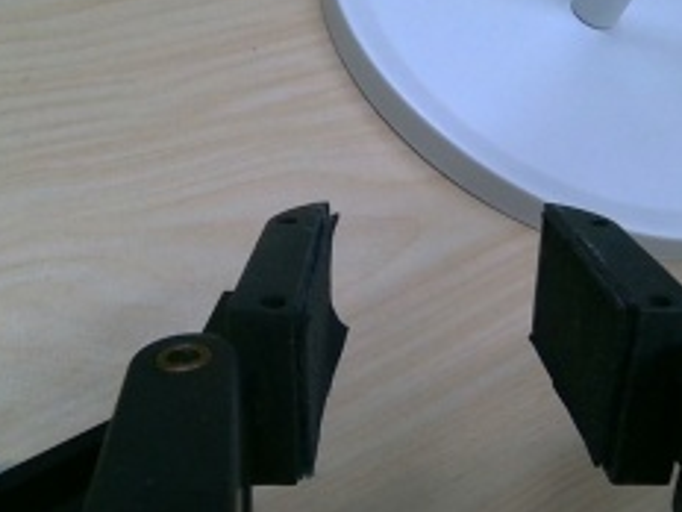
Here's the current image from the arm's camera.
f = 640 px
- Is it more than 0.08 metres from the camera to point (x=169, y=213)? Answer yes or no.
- yes
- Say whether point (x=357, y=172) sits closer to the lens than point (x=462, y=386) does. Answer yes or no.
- no
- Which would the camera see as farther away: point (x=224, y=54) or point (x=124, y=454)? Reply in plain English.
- Point (x=224, y=54), I'd say.
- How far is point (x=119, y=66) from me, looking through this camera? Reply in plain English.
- Looks like 0.193 metres.
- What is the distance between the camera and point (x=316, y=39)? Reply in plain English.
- Approximately 0.216 metres.
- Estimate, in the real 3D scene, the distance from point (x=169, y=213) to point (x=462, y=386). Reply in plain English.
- roughly 0.089 metres
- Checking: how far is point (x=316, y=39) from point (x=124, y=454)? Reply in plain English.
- Roughly 0.180 metres in a straight line.
